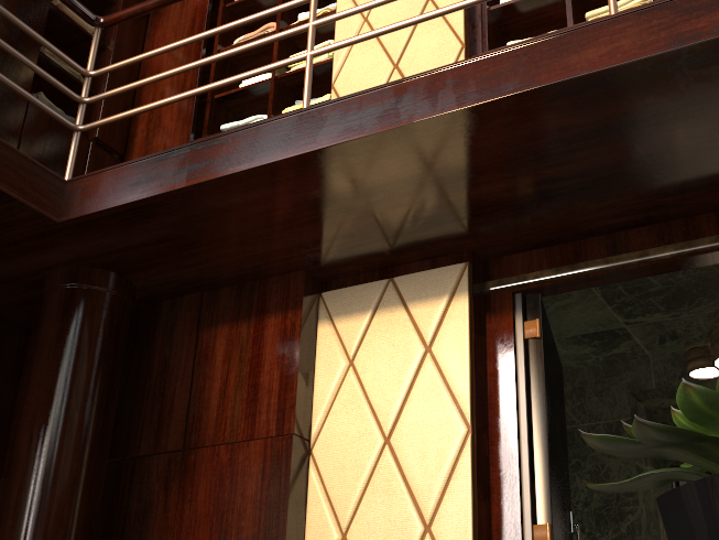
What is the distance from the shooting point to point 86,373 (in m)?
3.46

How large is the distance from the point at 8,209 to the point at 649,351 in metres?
2.81

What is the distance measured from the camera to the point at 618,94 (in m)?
2.53

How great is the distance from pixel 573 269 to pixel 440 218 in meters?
0.48

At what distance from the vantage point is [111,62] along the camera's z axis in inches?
181

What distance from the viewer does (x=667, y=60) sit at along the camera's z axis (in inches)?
94.3

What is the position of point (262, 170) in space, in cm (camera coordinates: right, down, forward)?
(-29, -30, 295)

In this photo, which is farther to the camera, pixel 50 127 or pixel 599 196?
pixel 50 127

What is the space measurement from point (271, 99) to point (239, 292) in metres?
1.06

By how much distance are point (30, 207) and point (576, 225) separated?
177 centimetres

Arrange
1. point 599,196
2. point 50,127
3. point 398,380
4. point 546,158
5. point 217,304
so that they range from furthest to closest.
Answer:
point 50,127 → point 217,304 → point 398,380 → point 599,196 → point 546,158

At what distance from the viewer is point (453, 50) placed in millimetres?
3743

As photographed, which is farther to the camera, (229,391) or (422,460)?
(229,391)

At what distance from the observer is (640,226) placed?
10.4 feet

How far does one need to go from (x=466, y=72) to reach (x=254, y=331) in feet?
4.43

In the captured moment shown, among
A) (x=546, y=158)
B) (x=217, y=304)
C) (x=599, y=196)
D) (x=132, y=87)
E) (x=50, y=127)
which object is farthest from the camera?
(x=50, y=127)

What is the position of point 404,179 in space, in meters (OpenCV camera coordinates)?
(0.14, -0.28, 2.97)

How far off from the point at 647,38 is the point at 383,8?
1801mm

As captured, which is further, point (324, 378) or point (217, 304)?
point (217, 304)

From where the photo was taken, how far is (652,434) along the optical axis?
0.54 metres

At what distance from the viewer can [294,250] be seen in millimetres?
3431

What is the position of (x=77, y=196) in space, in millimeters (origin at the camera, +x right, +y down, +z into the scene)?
(-932, -244, 3316)

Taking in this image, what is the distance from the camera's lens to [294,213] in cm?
319
